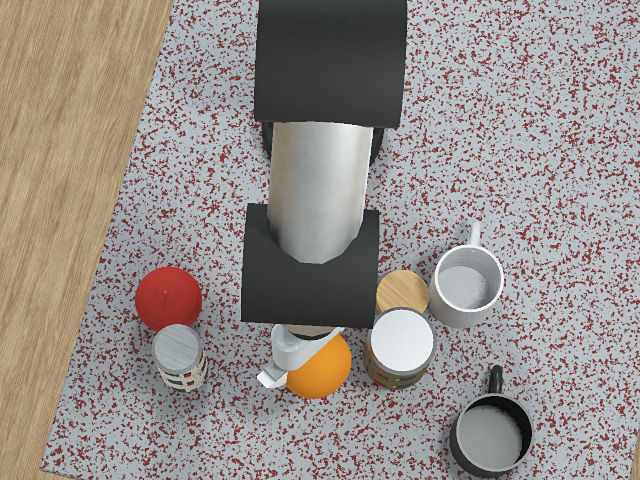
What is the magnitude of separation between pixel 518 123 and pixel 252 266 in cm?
59.0

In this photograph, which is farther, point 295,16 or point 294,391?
point 294,391

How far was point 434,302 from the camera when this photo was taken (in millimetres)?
1739

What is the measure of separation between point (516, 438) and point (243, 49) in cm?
55.3

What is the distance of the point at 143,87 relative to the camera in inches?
107.73

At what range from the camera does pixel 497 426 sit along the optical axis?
5.734ft

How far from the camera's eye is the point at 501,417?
175.0cm

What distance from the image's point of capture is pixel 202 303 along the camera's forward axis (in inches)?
70.04

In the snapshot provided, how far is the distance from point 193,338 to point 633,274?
52.1 centimetres

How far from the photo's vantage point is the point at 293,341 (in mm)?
1506

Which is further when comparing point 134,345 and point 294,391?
point 134,345

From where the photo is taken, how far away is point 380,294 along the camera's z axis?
5.775 feet

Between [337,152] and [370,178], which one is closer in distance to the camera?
[337,152]

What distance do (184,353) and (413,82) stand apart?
1.477 ft

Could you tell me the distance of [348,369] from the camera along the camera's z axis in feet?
5.33

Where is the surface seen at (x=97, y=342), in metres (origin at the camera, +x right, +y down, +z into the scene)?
(-0.250, 0.115, 1.766)

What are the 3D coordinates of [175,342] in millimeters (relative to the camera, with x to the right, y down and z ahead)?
(-150, 106, 1632)
